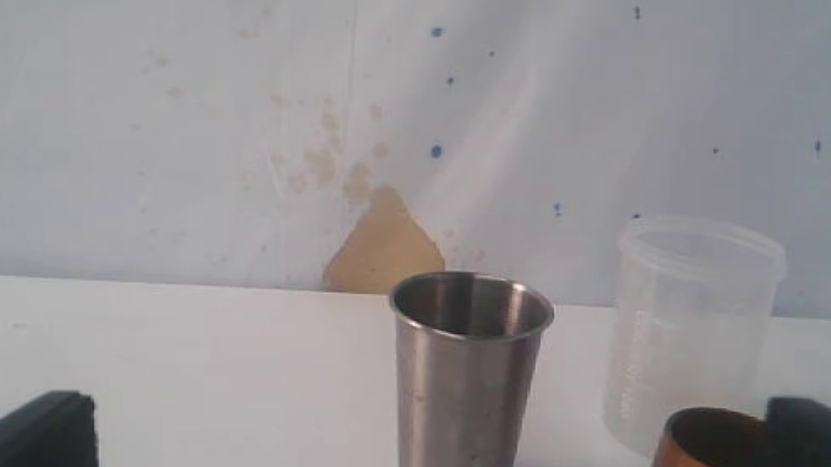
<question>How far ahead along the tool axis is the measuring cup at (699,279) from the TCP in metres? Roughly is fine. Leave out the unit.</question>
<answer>0.34</answer>
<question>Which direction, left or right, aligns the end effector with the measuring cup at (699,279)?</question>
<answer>right</answer>
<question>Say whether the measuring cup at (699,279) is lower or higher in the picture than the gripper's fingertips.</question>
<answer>higher</answer>
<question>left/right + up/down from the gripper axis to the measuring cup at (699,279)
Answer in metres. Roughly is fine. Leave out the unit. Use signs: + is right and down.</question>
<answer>0.17, 0.13</answer>
